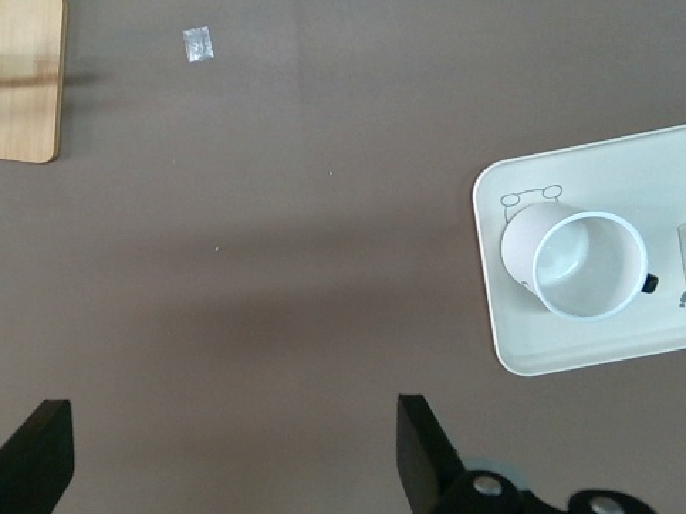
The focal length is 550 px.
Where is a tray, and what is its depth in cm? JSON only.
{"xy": [658, 178], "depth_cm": 52.5}
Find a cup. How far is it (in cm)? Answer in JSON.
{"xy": [578, 259], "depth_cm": 53.9}
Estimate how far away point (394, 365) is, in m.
0.557
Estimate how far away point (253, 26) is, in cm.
51.2
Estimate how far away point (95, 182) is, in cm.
53.6
